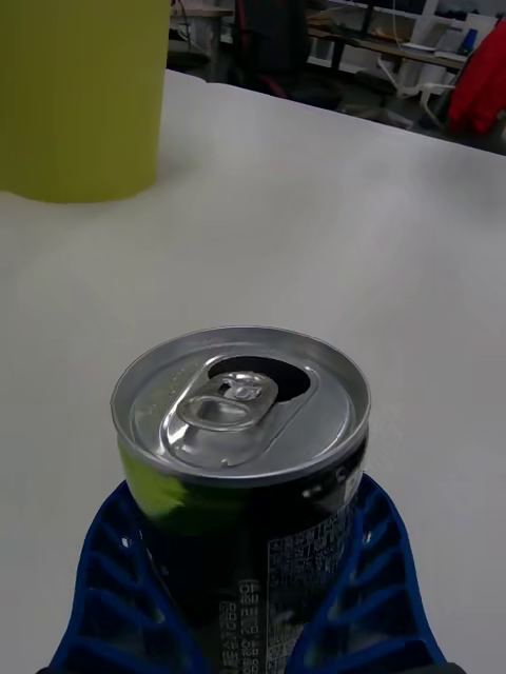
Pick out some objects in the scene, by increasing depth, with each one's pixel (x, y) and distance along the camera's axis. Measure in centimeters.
yellow-green bin: [81, 81], 29.3 cm
red jacket: [479, 96], 209.8 cm
black office chair: [271, 38], 222.4 cm

